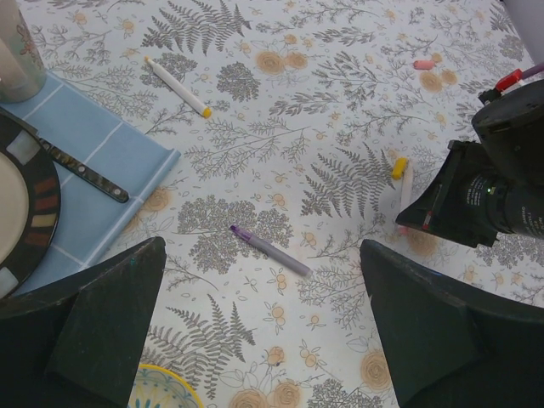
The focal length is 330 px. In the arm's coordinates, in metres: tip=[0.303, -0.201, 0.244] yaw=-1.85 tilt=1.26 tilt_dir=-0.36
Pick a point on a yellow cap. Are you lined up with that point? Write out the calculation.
Yellow cap: pixel (401, 161)
Going straight down, the gripper lands at: (210, 298)
Error right in the picture ~ 0.244 m
Error up in the picture ~ 0.187 m
Picture right, in the arm's axes = (cos(yaw), sin(yaw)) = (cos(-1.85), sin(-1.85)) = (-0.276, -0.961)
Picture up, in the arm's axes = (-sin(yaw), cos(yaw)) = (0.961, -0.276)
Move = error right * picture right + error up * picture up = 0.244 * (-0.276, -0.961) + 0.187 * (0.961, -0.276) = (0.112, -0.286) m
New position = tip + move = (0.303, -0.201) + (0.112, -0.286) = (0.415, -0.487) m
Distance to move = sqrt(0.112**2 + (-0.286)**2) = 0.307 m
Lined up (within 0.02 m)? 0.307 >= 0.02, so no
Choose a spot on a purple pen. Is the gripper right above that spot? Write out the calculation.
Purple pen: pixel (246, 235)
Going straight down, the gripper lands at: (210, 298)
Error right in the picture ~ 0.034 m
Error up in the picture ~ 0.069 m
Picture right, in the arm's axes = (cos(yaw), sin(yaw)) = (cos(-1.85), sin(-1.85)) = (-0.276, -0.961)
Picture up, in the arm's axes = (-sin(yaw), cos(yaw)) = (0.961, -0.276)
Move = error right * picture right + error up * picture up = 0.034 * (-0.276, -0.961) + 0.069 * (0.961, -0.276) = (0.057, -0.052) m
New position = tip + move = (0.303, -0.201) + (0.057, -0.052) = (0.360, -0.253) m
Distance to move = sqrt(0.057**2 + (-0.052)**2) = 0.077 m
Lined up (within 0.02 m)? 0.077 >= 0.02, so no
